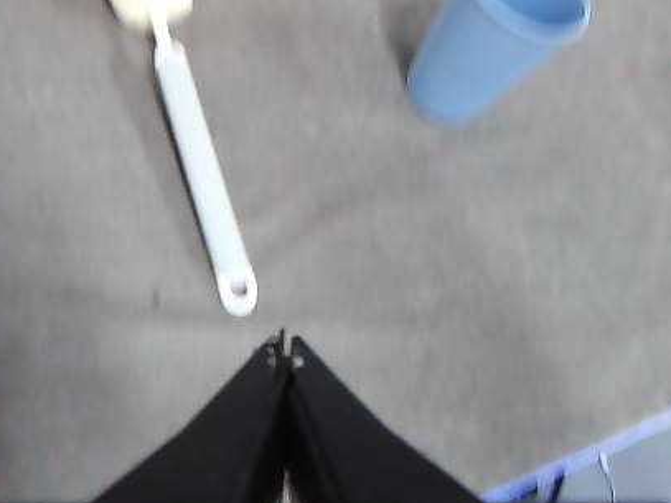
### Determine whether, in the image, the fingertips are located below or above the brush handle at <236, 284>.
below

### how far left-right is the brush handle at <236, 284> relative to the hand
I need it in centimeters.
2.5 left

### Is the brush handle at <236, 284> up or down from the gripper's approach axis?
down

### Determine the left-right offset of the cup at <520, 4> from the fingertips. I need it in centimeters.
14.9 right

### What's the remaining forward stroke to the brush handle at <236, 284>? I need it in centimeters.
23.6

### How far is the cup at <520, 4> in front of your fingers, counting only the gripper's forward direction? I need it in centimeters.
37.6

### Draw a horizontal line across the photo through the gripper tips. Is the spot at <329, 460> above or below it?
below

